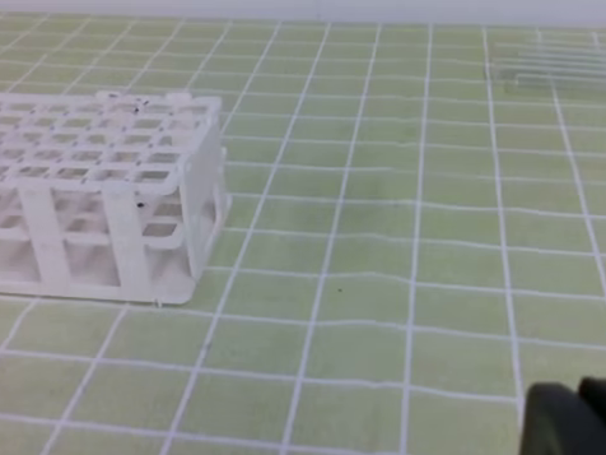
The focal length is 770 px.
How much distance separates the camera from the point at [155, 287]? Use inches. Roughly is fine. Leave out the unit.
Answer:
15
Which of the point at [12, 389] and the point at [199, 65] is at the greater distance from the camera?
Answer:
point at [199, 65]
I need the actual distance from the point at [481, 228] to the point at [199, 65], not the on-screen one. Use inches. Roughly is fine. Leave out the unit.
Answer:
13
Need to know the nearer one: the point at [110, 43] or the point at [481, 228].
Answer:
point at [481, 228]
I want to know how far the point at [555, 111] is from the camera. Use inches. Roughly is fine. Leave out the unit.
Answer:
23
